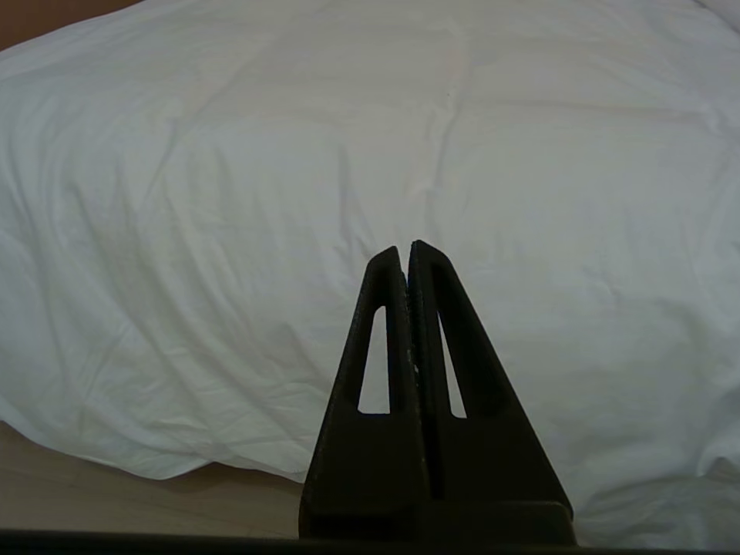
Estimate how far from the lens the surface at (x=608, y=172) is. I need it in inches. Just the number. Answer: 19.4
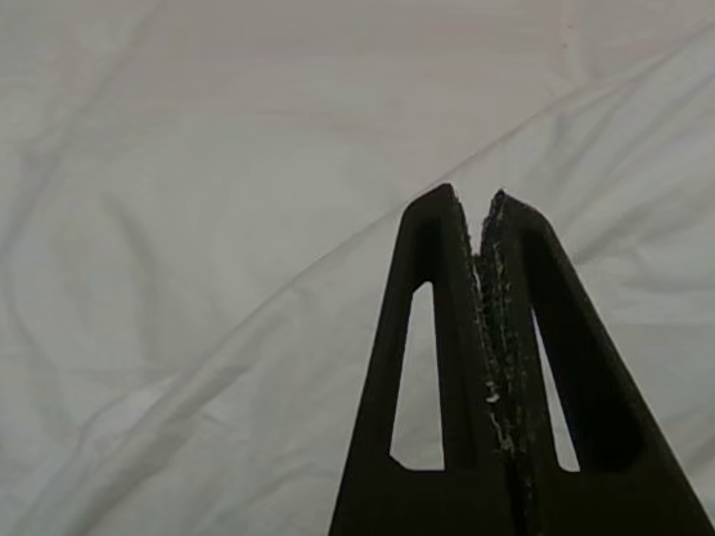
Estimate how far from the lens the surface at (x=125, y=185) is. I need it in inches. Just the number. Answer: 17.0
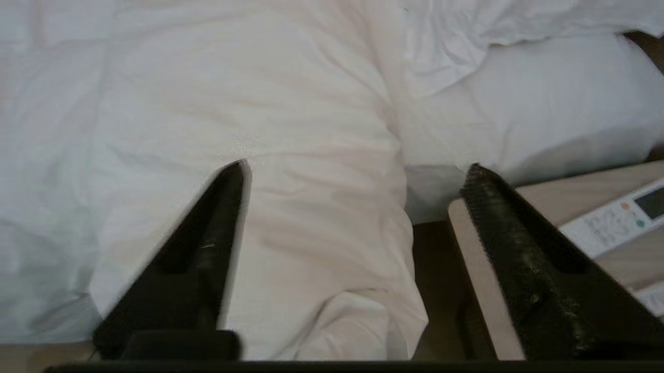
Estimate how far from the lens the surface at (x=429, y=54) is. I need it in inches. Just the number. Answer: 18.5
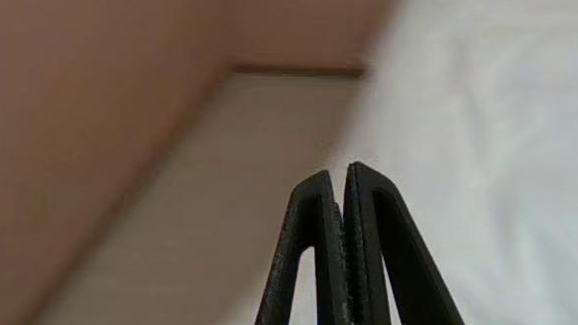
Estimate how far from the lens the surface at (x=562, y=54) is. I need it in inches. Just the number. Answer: 37.7
